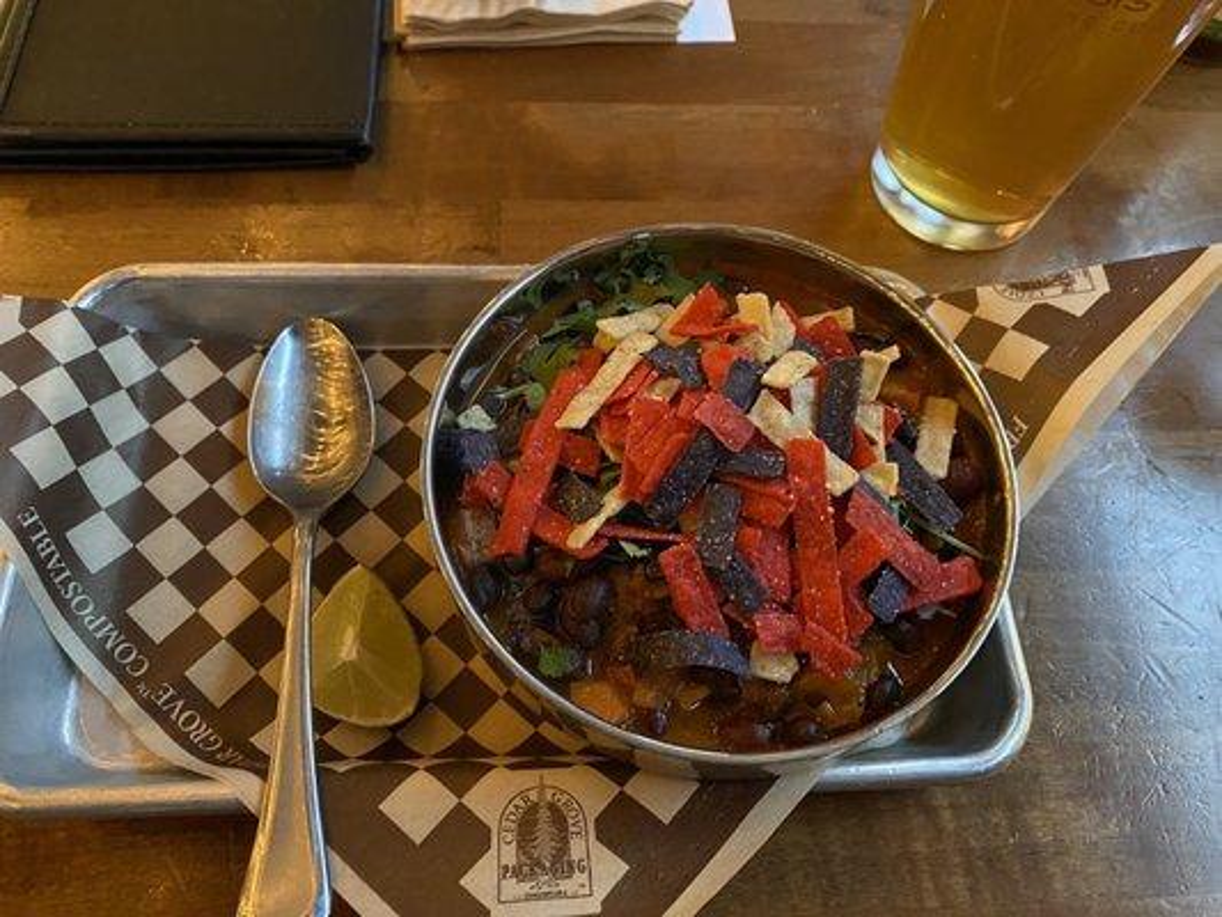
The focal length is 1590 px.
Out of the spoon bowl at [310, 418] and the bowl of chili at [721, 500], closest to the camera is the bowl of chili.
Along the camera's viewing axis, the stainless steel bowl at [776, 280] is 51cm out.
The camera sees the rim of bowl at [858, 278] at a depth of 49cm.
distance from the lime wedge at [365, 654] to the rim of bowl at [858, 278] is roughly 19cm
